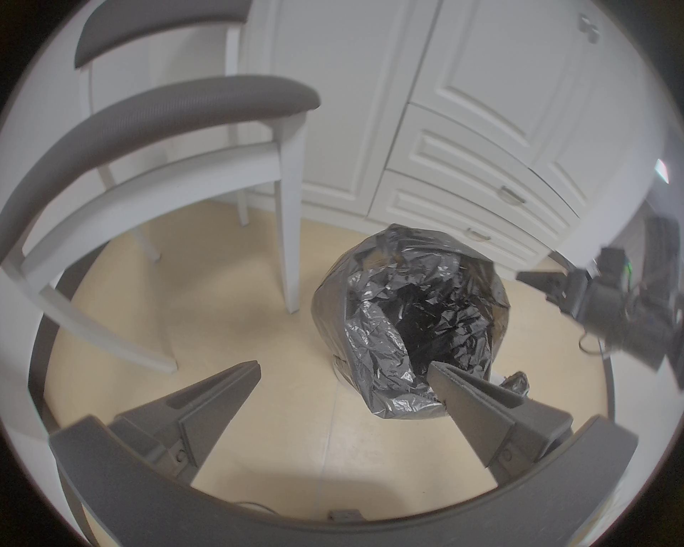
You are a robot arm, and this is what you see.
What's the range from the camera to point column 446, row 148 in cm? Return JSON.
Answer:
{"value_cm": 37.6}
Is point column 455, row 175 less than 100 cm out from the lens? Return JSON.
Answer:
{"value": true}
Work out whether point column 333, row 181 or point column 219, row 192 is the more distant one. Return JSON.
Answer:
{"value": "point column 333, row 181"}
If I drew a straight line from point column 333, row 181 to point column 219, row 192, how long would it be in cm? Return JSON.
Answer:
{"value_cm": 44.1}
From where this photo was taken, how far away is point column 317, row 165 in cm? Return JSON.
Answer:
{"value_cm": 48.7}
